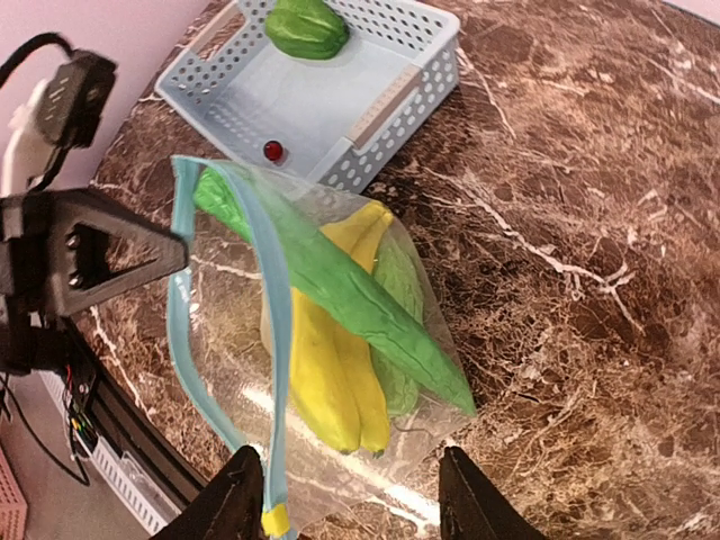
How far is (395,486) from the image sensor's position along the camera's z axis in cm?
27.0

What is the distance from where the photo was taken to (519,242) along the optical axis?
0.933 ft

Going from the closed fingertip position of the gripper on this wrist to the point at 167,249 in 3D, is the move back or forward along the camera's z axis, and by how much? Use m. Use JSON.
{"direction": "forward", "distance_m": 0.090}

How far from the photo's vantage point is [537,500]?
230mm

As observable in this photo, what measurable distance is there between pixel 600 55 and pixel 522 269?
247 mm

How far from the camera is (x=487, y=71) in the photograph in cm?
32.9

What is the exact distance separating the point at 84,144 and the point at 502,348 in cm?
30.8

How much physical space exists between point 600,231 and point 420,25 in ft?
0.78

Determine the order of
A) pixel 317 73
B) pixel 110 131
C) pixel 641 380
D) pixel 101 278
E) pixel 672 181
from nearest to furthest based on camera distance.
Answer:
pixel 101 278
pixel 641 380
pixel 672 181
pixel 317 73
pixel 110 131

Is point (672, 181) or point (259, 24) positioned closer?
point (672, 181)

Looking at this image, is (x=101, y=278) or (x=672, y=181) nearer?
(x=101, y=278)

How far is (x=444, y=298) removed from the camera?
0.968 feet

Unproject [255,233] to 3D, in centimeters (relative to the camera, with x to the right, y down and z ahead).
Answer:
(-3.8, -1.5, 15.3)

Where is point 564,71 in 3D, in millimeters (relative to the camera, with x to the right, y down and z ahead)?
(209, -194, 300)

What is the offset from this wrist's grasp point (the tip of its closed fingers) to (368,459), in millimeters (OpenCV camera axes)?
(15, 99, 190)

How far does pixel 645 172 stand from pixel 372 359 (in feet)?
0.91

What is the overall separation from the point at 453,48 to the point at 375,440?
30.6 cm

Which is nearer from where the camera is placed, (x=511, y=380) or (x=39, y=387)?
(x=511, y=380)

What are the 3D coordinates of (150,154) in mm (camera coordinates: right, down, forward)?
(-285, -166, 483)

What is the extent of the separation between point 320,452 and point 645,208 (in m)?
0.34

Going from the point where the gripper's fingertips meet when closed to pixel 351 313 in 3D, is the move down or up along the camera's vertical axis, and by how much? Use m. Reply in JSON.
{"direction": "up", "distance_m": 0.029}

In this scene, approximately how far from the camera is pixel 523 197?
0.29 metres

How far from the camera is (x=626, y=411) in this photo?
22.3 cm

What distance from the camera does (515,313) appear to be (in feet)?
0.90

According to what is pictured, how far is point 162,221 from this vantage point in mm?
435

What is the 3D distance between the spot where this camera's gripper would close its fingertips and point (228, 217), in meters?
0.14

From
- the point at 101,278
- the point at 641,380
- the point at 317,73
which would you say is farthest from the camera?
the point at 317,73
